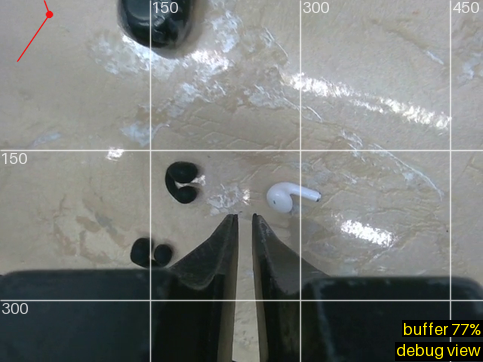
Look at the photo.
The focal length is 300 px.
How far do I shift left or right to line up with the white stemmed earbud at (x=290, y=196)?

Right by 1.1 inches.

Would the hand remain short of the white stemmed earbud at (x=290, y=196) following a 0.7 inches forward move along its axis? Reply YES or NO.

YES.

